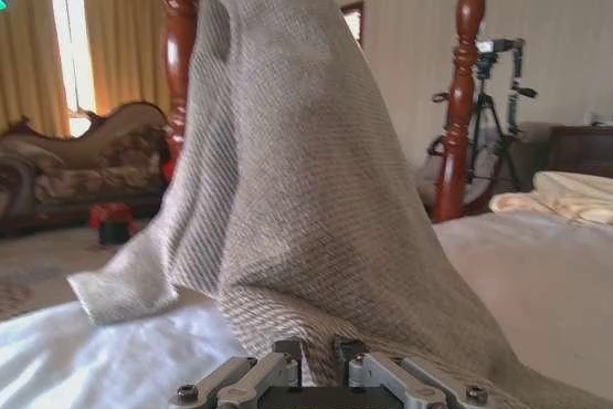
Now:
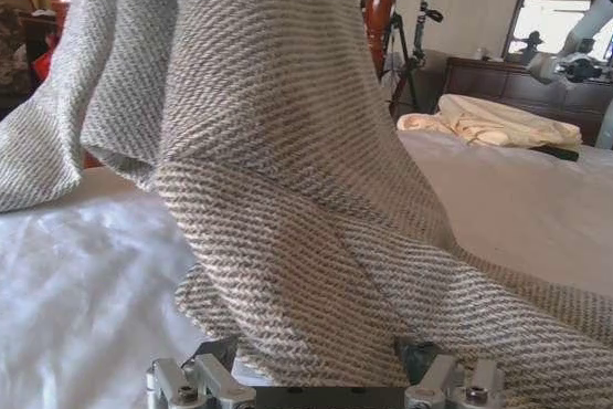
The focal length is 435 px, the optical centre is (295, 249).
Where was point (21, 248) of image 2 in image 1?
[123, 355]
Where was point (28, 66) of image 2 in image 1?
[159, 171]
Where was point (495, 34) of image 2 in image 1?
[605, 96]
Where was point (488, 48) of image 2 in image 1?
[598, 111]
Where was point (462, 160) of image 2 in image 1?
[555, 246]
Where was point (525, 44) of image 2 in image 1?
out of view
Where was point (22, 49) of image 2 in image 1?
[156, 156]
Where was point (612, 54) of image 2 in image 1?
out of view
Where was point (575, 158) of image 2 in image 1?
out of view
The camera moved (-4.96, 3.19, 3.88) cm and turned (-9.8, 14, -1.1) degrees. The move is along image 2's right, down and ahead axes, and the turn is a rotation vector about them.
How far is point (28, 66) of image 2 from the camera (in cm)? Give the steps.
In image 1: (159, 171)
Lens distortion: small
Without the rotation = (159, 171) rotated by (9.8, -14, 1.1) degrees = (21, 72)
Parallax in x = 21 - 28 = -7 px, too small to triangulate
Depth ≈ 312.2 cm
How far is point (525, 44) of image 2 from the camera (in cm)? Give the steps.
In image 1: out of view, so can't triangulate
Depth ≈ 302.8 cm
